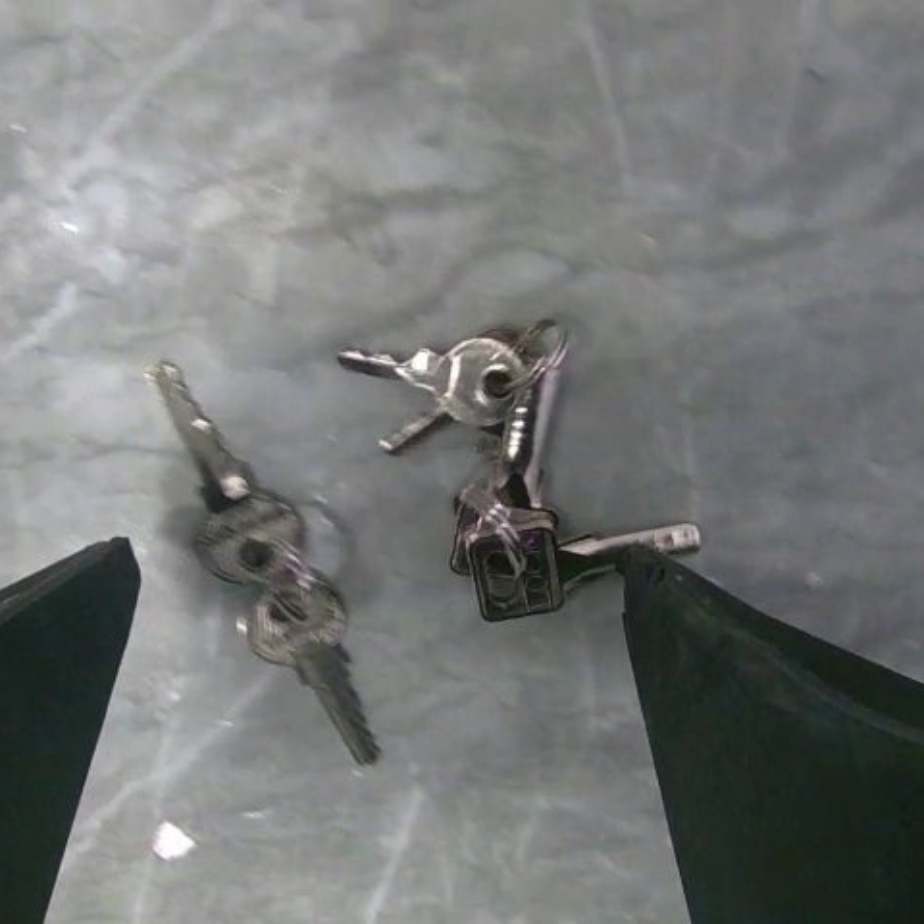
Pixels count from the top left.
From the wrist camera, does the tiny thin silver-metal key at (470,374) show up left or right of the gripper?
right
